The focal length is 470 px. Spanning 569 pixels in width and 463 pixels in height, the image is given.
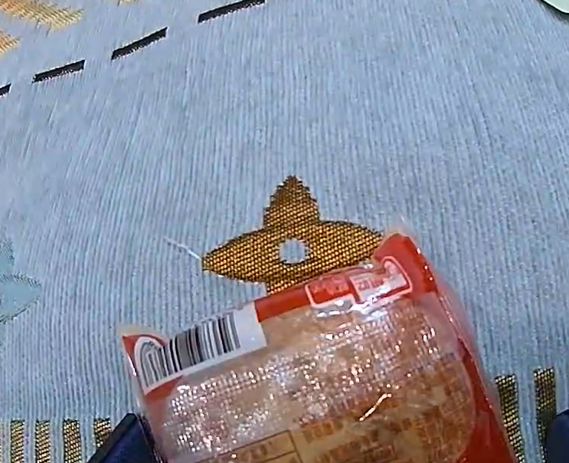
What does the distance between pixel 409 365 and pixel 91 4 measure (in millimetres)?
218

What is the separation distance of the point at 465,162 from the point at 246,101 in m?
0.067

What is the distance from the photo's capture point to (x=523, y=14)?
14.0 cm

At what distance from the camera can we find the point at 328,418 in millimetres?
82

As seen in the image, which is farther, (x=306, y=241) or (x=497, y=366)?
(x=306, y=241)

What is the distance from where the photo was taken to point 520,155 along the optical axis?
114 millimetres

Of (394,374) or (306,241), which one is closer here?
(394,374)

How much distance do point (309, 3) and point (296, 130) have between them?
0.205 ft

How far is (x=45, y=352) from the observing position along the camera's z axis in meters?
0.121

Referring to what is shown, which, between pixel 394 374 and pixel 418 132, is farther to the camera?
pixel 418 132

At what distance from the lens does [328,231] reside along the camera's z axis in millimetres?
116

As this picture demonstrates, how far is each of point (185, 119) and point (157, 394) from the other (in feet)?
0.282

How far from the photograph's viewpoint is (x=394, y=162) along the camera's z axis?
12.1 centimetres

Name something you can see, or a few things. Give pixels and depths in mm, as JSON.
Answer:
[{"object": "red snack pack", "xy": [324, 416], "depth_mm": 82}, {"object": "blue patterned cloth", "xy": [386, 117], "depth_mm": 128}]

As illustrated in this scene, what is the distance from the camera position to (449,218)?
0.111 m

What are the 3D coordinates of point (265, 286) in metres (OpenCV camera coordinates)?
(-0.005, 0.013, 0.114)

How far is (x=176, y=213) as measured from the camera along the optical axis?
12.9 cm

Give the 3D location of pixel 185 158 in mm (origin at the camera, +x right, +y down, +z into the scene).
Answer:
(-29, -22, 137)
